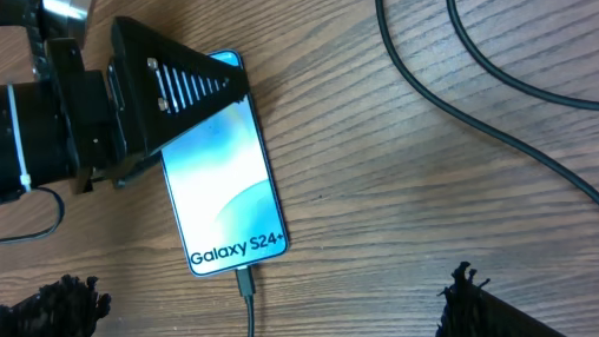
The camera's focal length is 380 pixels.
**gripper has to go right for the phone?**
No

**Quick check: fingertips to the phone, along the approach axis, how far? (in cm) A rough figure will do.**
20 centimetres

